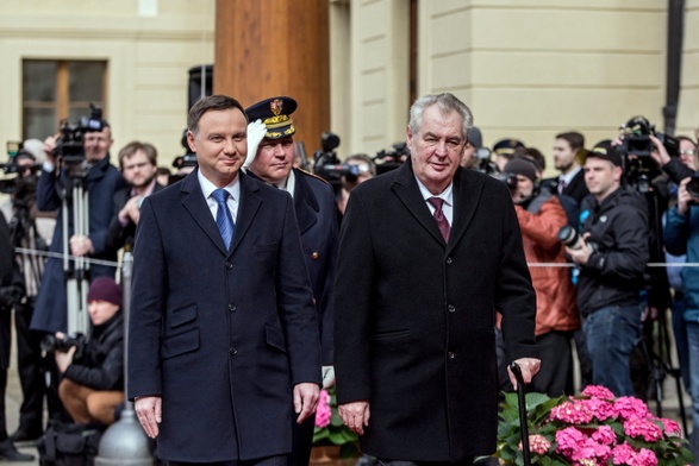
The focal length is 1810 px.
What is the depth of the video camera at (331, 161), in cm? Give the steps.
Opposite edges: (321, 134), (353, 186)
Physical span ≈ 36.4 cm
Apparent span = √((353 - 321)² + (186 - 134)²) = 61 px
Depth = focal length × physical span / apparent span = 1810 × 36.4 / 61 = 1080.1 cm
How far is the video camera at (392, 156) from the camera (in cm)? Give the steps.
Opposite edges: (373, 164), (408, 151)
Physical span ≈ 24.0 cm
Apparent span = √((408 - 373)² + (164 - 151)²) = 37 px
Depth = focal length × physical span / apparent span = 1810 × 24.0 / 37 = 1174.1 cm
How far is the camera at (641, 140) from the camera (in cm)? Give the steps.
Opposite edges: (622, 141), (677, 141)
Physical span ≈ 31.8 cm
Apparent span = 677 - 622 = 55 px
Depth = focal length × physical span / apparent span = 1810 × 31.8 / 55 = 1046.5 cm
